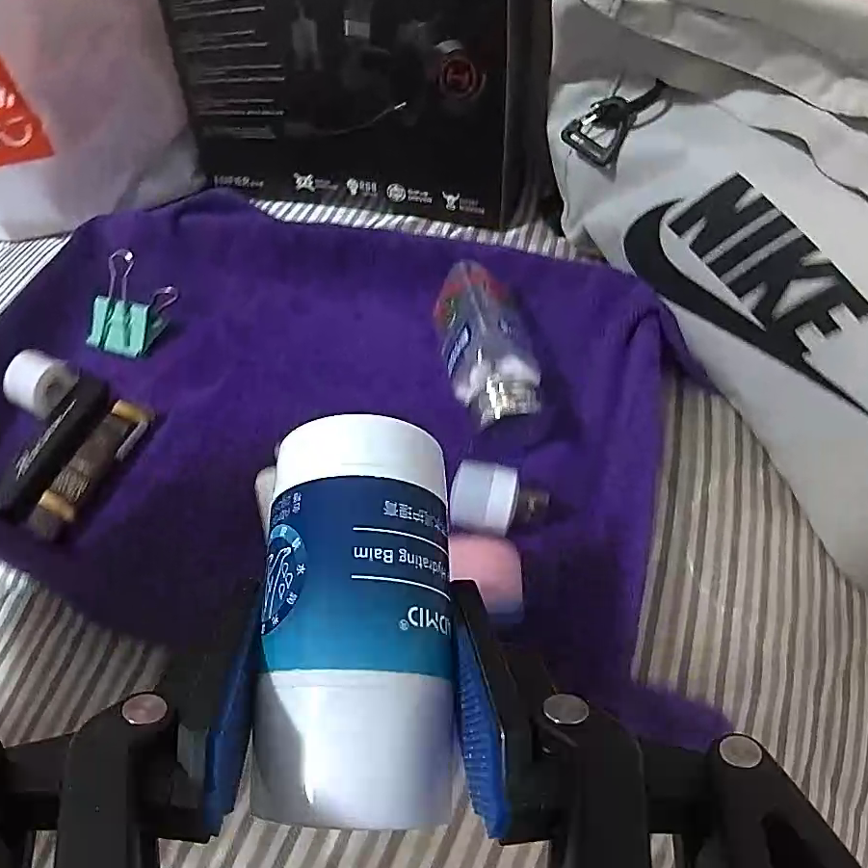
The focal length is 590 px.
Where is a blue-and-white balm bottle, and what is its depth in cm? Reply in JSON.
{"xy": [355, 689], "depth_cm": 8.6}
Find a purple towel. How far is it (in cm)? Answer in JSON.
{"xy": [291, 323], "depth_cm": 29.3}
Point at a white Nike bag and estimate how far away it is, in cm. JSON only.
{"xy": [746, 162], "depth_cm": 17.9}
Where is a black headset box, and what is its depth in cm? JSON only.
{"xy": [344, 10], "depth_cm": 24.9}
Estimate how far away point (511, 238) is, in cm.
33.1
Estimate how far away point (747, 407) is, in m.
0.210
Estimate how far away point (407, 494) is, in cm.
10.5
